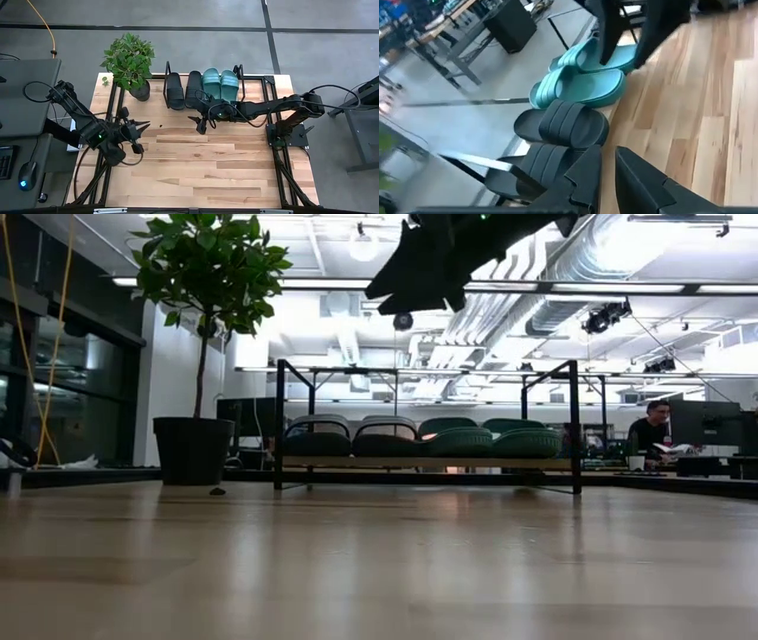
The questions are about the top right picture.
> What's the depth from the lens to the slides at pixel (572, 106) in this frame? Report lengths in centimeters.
48.7 cm
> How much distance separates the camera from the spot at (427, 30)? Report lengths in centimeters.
342.7 cm
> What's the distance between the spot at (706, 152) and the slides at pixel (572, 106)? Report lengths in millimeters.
252 mm
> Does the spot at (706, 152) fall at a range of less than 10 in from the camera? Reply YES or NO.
NO
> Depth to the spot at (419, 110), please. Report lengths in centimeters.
408.4 cm
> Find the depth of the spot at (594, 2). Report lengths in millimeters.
321 mm
